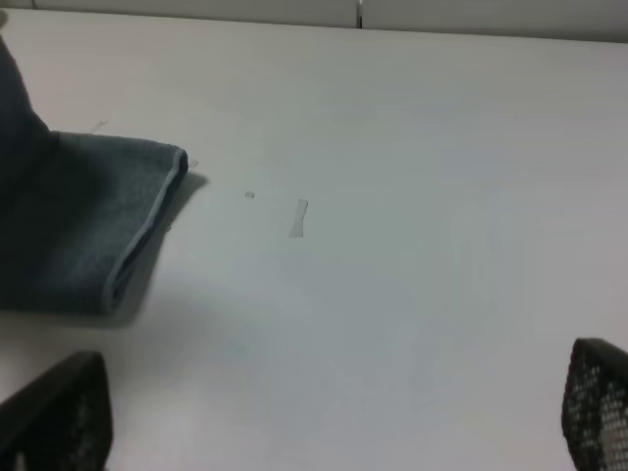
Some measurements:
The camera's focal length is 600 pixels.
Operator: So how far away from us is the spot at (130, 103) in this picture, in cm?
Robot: ~56 cm.
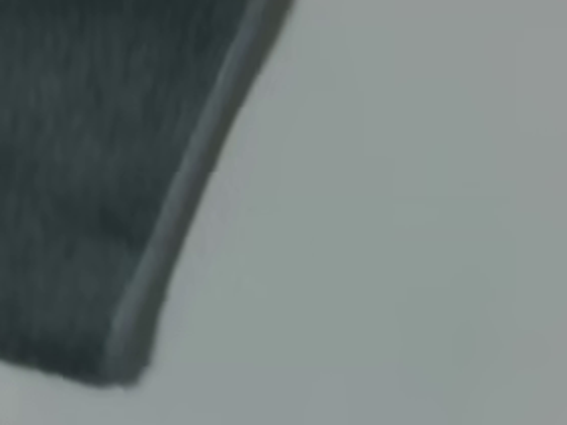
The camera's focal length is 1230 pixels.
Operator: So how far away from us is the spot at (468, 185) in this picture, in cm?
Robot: ~41 cm.
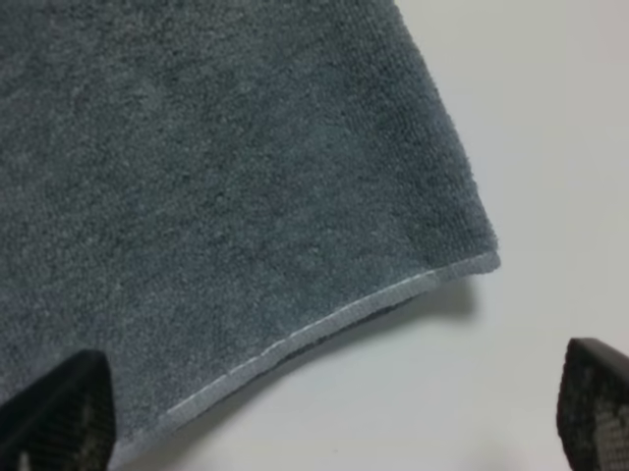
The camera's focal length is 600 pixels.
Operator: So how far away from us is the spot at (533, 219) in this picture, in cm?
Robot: ~20 cm.
